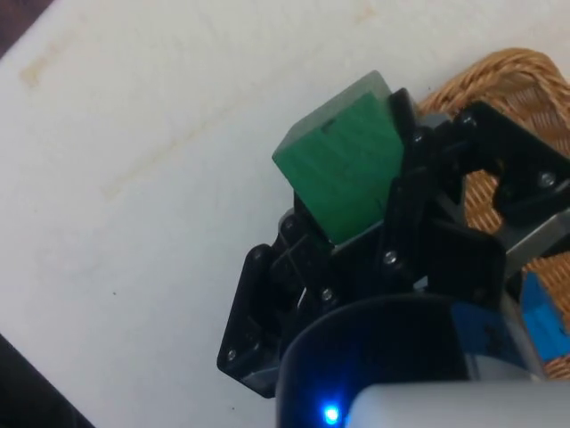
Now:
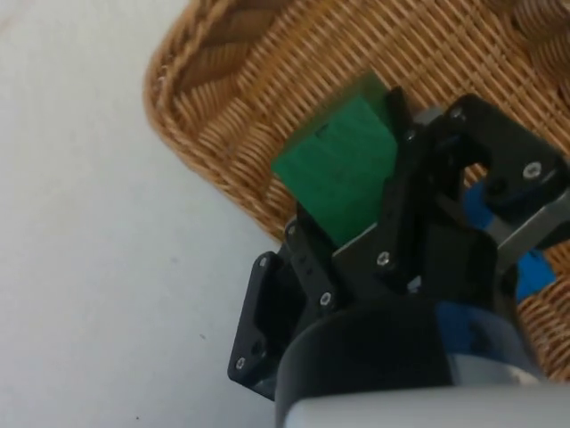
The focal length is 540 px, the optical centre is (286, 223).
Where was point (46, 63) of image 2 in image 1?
[229, 155]
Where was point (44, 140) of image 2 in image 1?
[213, 204]
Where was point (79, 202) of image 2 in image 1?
[227, 248]
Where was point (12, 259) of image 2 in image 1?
[166, 281]
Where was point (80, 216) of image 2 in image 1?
[226, 257]
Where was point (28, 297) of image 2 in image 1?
[171, 309]
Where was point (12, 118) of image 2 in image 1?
[194, 186]
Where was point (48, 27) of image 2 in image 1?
[237, 133]
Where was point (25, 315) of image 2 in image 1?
[164, 322]
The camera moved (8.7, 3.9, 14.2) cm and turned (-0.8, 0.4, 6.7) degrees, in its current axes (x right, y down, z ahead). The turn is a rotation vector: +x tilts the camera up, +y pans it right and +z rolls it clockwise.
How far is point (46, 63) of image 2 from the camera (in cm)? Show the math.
Same point in image 1: (229, 155)
Lens distortion: small
Corrected for the turn = (229, 155) rotated by (0.8, -0.4, -6.7) degrees = (217, 155)
Disparity in x = 217 − 46 = 171 px
Pixels from centre = 217 − 286 = -69 px
Depth = (focal length × move right − pixels from centre × move ahead) ÷ disparity = (540 × 8.7 − (-69) × 14.2) ÷ 171 = (4698 − (-979.8)) ÷ 171 = 5677.8 ÷ 171 = 33.2 cm
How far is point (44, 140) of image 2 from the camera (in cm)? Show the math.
Same point in image 1: (213, 204)
Lens distortion: small
Corrected for the turn = (213, 204) rotated by (0.8, -0.4, -6.7) degrees = (207, 205)
Disparity in x = 207 − 44 = 163 px
Pixels from centre = 207 − 286 = -79 px
Depth = (focal length × move right − pixels from centre × move ahead) ÷ disparity = (540 × 8.7 − (-79) × 14.2) ÷ 163 = (4698 − (-1121.8)) ÷ 163 = 5819.8 ÷ 163 = 35.7 cm
